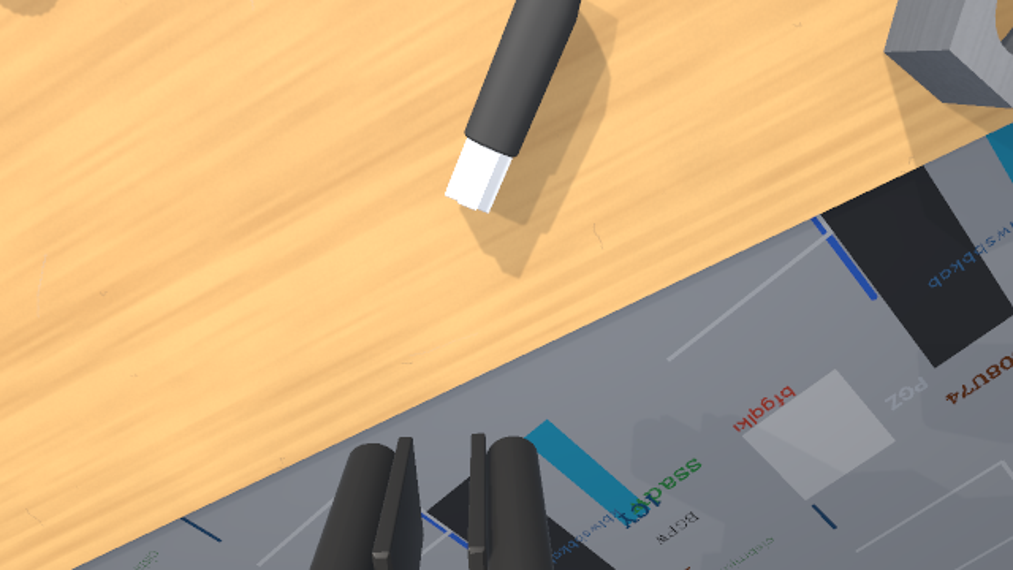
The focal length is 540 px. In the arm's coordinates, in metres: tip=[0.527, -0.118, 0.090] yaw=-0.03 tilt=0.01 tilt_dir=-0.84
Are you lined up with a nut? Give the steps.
Nut: pixel (953, 51)
Where the gripper would land: (459, 330)
Offset right in the picture ≈ 0.110 m
Offset up in the picture ≈ 0.070 m
Picture right, in the arm's axes = (cos(yaw), sin(yaw)) = (cos(-0.03), sin(-0.03)) = (1.000, -0.030)
Picture up, in the arm's axes = (-sin(yaw), cos(yaw)) = (0.030, 1.000)
Move = offset right · picture right + offset up · picture up = 0.110 · (1.000, -0.030) + 0.070 · (0.030, 1.000) = (0.112, 0.067) m
New position = tip + move = (0.527, -0.118) + (0.112, 0.067) = (0.639, -0.051) m
Length of the move = √(0.112² + 0.067²) = 0.131 m
Lined up (within 0.02 m)? 0.131 ≥ 0.02, so no
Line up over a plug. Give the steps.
Plug: pixel (510, 97)
Where the gripper would land: (459, 330)
Offset right in the picture ≈ 0.016 m
Offset up in the picture ≈ 0.064 m
Picture right, in the arm's axes = (cos(yaw), sin(yaw)) = (cos(-0.03), sin(-0.03)) = (1.000, -0.030)
Picture up, in the arm's axes = (-sin(yaw), cos(yaw)) = (0.030, 1.000)
Move = offset right · picture right + offset up · picture up = 0.016 · (1.000, -0.030) + 0.064 · (0.030, 1.000) = (0.018, 0.064) m
New position = tip + move = (0.527, -0.118) + (0.018, 0.064) = (0.545, -0.054) m
Length of the move = √(0.018² + 0.064²) = 0.066 m
Lined up before moving (within 0.02 m)? 0.066 ≥ 0.02, so no
